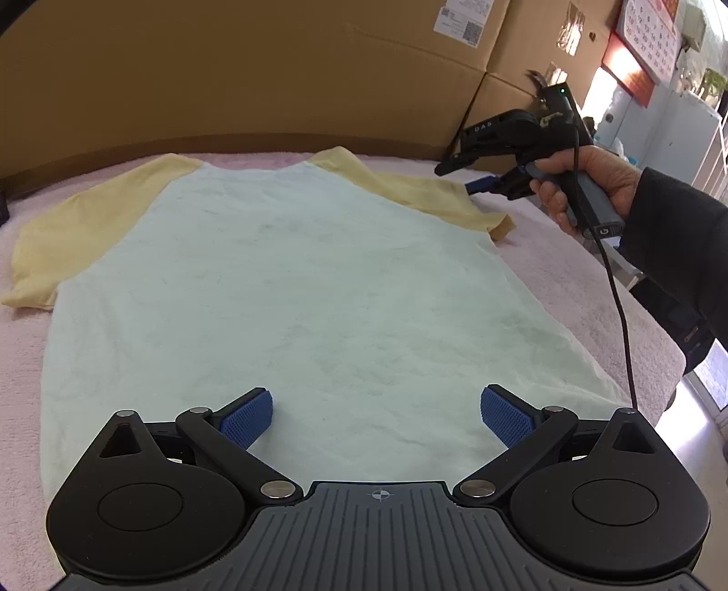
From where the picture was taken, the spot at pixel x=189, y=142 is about 0.31 m away.
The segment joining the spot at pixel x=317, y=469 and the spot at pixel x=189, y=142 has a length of 0.36 m.
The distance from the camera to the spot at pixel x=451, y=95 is 0.40 m.
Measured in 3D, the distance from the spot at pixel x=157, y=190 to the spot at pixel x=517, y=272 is 0.40 m.
